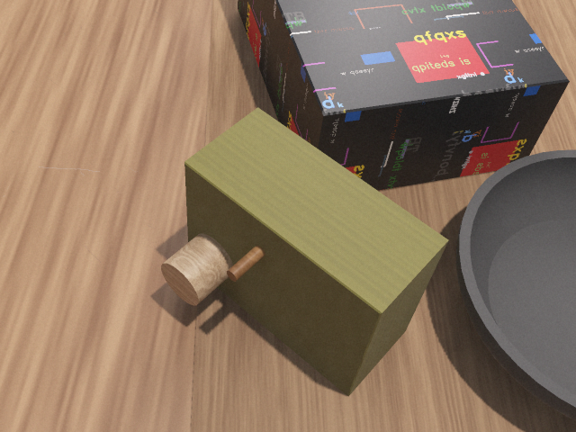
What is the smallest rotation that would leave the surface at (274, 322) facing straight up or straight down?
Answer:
90 deg
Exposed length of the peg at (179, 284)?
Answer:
2.0 cm
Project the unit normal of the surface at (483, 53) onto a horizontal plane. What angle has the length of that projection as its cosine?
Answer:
90 deg
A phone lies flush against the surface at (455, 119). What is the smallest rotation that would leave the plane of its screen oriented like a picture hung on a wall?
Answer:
0 deg
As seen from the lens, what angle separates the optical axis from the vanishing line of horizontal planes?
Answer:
53 deg
